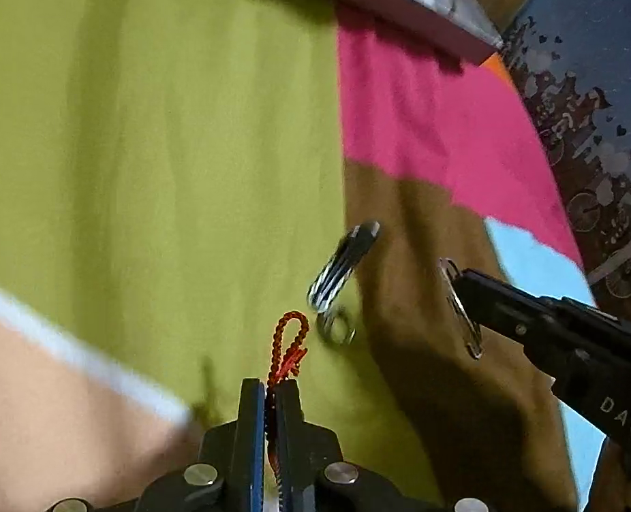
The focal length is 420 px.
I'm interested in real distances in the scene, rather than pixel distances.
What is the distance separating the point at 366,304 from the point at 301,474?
0.474 ft

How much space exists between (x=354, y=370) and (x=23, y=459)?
0.482 feet

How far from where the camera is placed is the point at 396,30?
287 millimetres

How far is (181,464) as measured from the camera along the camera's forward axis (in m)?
0.106

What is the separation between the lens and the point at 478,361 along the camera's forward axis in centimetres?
22.5

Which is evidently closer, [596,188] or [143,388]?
[143,388]

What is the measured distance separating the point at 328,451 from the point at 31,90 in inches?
6.38

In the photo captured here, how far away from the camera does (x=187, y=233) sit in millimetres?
155

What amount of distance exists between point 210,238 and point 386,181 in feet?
0.440

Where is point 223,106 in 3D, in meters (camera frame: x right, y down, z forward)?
(-0.042, -0.072, 0.189)

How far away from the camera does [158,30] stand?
17.4cm

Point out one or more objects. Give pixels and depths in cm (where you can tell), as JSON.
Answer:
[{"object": "red braided cord bracelet", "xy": [289, 346]}, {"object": "patchwork bedspread", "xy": [137, 118], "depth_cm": 15.2}]

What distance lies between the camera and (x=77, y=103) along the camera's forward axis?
13.7 centimetres

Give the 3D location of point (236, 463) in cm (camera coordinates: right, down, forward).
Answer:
(-1.6, 4.3, 7.9)

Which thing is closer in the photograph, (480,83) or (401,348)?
(401,348)

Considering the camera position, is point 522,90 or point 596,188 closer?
point 596,188

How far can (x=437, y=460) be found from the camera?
18.1 cm

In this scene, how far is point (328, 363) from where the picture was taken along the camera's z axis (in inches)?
7.38
